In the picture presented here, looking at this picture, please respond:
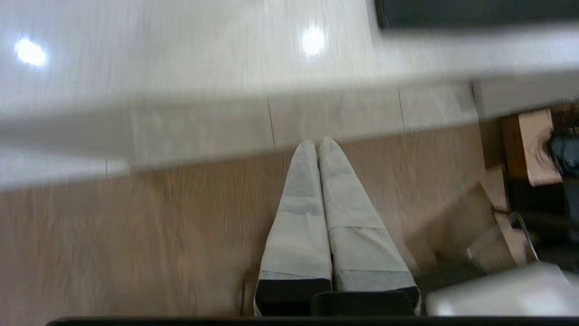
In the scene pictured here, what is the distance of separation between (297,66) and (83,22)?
8.05 inches

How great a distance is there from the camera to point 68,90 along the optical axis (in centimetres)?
25.7

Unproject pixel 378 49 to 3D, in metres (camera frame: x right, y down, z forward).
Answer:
(0.101, -0.139, 0.347)

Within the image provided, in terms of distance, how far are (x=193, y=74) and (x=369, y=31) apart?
0.207 m

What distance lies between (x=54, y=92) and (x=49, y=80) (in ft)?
0.036

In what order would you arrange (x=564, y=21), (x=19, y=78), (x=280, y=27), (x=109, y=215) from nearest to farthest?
(x=19, y=78)
(x=280, y=27)
(x=564, y=21)
(x=109, y=215)

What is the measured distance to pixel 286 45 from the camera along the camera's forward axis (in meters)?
0.316

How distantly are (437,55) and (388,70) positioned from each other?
0.076 meters

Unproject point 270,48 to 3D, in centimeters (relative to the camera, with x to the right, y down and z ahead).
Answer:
(-2.3, -12.6, 31.1)

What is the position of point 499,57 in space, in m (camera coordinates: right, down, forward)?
(0.280, -0.148, 0.398)

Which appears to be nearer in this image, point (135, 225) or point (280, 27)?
point (280, 27)

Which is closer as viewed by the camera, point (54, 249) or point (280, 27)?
point (280, 27)

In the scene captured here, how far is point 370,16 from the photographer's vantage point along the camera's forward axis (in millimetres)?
345

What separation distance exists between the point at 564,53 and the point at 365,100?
2.275 feet

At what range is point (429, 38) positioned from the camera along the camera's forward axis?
36.7cm

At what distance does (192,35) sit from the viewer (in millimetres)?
290

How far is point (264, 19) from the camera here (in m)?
0.311

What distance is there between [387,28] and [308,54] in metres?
0.106

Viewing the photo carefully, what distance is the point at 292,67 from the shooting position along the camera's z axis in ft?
1.039

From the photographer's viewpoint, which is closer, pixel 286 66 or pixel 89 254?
pixel 286 66

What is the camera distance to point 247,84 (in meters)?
0.302

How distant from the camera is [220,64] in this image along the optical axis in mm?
296

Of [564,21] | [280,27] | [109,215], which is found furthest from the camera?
[109,215]
